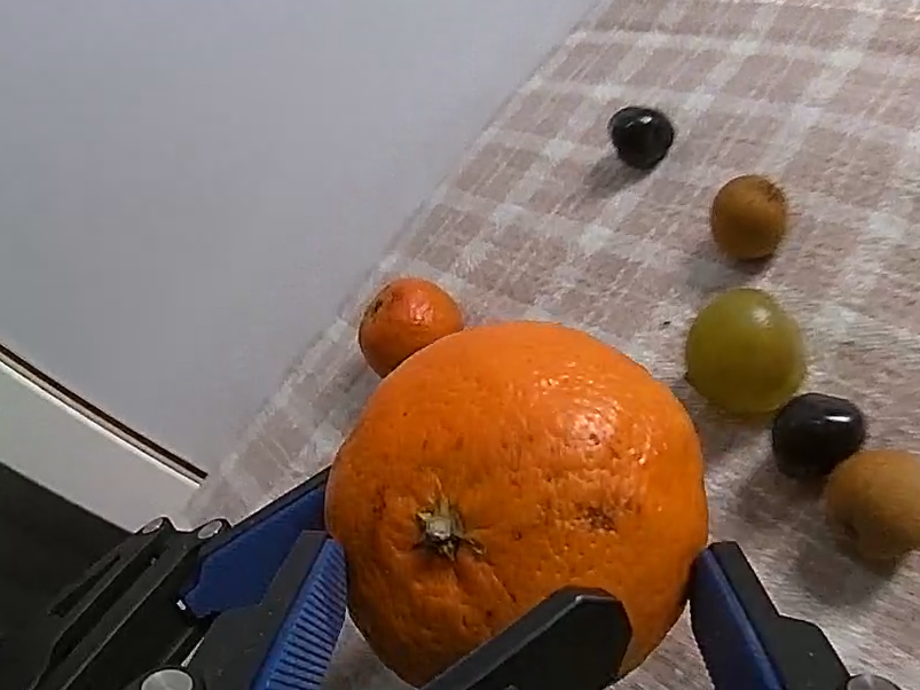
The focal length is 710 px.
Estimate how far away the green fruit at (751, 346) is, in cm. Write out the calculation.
Actual size ~ 3.1 cm
Edge pixels: (703, 395), (785, 313)
Size in pixels = sqrt((785 - 703)**2 + (395 - 313)**2) = 116 px
Distance = focal length * actual size / size in pixels = 710 * 3.1 / 116 = 19.0 cm
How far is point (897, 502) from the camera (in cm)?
13.6
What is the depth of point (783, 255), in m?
0.209
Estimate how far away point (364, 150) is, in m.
0.321
